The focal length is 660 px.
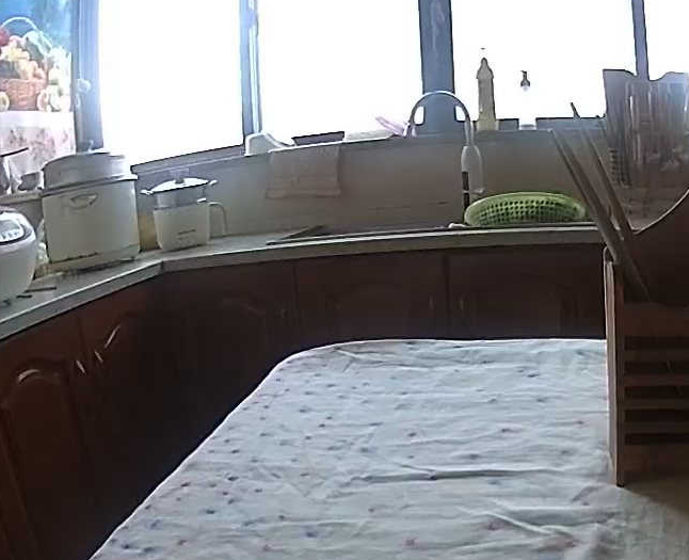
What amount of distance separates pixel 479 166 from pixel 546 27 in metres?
0.619

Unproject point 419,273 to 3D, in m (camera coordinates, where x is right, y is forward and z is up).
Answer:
(0.174, 1.543, 0.015)

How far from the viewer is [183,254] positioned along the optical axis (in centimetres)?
183.2

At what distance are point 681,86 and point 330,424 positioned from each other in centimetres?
171.1

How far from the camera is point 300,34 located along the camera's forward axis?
2263mm

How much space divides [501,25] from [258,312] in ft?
4.215

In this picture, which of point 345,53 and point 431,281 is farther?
point 345,53

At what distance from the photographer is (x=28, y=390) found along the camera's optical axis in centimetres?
112.6

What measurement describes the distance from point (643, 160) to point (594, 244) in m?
0.525

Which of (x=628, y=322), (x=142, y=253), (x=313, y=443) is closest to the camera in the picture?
(x=628, y=322)

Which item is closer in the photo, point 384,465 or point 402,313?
point 384,465

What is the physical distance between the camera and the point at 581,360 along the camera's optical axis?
2.095 ft

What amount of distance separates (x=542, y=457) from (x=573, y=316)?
1114mm

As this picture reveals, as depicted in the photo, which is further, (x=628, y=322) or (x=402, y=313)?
(x=402, y=313)

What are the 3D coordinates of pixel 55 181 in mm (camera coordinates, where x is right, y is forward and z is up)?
(-750, 1591, 275)

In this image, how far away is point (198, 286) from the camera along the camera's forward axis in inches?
66.10

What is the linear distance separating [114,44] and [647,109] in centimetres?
192.0

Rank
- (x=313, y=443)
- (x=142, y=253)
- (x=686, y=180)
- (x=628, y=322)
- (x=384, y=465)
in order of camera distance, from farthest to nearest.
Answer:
(x=142, y=253) > (x=686, y=180) > (x=313, y=443) > (x=384, y=465) > (x=628, y=322)

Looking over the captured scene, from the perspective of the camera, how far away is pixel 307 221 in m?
2.170

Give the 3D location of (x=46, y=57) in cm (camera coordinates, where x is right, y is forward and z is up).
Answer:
(-107.4, 208.7, 81.5)

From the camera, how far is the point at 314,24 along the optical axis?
224.6cm

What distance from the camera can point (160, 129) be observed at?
240.9 centimetres

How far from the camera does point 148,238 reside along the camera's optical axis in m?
1.993
